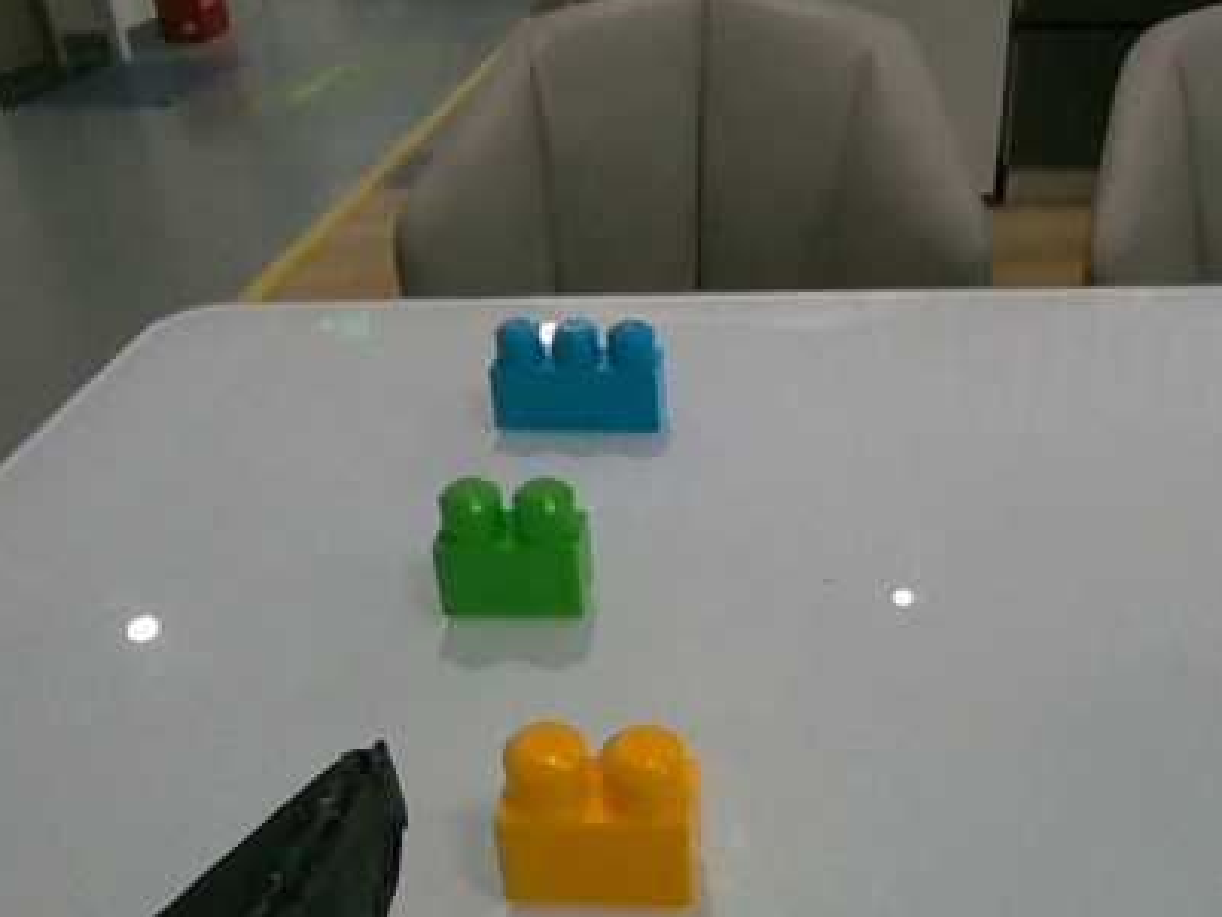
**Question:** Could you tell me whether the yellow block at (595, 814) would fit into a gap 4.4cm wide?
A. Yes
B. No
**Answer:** B

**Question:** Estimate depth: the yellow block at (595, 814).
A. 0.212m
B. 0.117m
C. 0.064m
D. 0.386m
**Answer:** D

